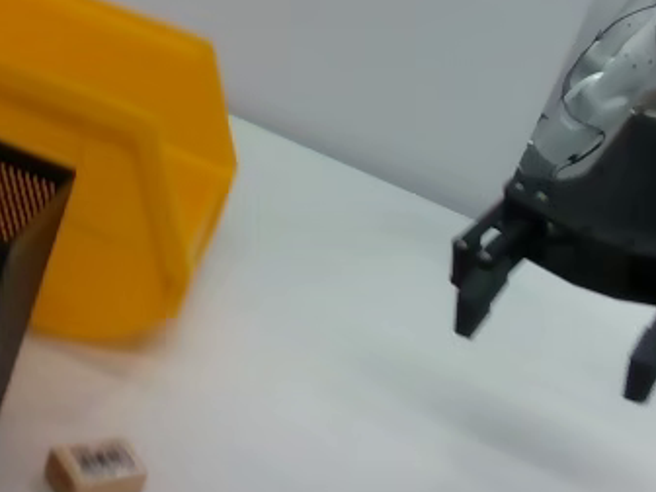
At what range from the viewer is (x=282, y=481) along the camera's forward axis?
1.653 feet

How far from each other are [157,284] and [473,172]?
42.1 cm

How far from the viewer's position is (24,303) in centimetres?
42.9

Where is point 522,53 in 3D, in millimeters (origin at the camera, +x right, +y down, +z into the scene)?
(139, -138, 851)

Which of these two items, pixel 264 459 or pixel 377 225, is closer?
pixel 264 459

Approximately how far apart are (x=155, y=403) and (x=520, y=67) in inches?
17.46

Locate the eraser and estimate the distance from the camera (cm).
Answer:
(94, 471), 44.3 cm

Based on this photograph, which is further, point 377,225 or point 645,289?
point 377,225

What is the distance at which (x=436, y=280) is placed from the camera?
0.746 m

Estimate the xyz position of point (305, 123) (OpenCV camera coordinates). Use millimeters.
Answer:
(-17, -92, 895)

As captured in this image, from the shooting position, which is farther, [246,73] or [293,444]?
[246,73]

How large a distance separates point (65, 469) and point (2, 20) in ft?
0.844

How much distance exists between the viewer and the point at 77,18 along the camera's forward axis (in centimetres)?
59.0

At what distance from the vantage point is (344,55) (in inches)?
34.35

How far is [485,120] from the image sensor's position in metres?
0.872

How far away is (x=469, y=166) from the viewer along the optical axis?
88.6 centimetres

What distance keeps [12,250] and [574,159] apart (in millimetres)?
1720

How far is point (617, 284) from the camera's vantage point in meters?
0.511
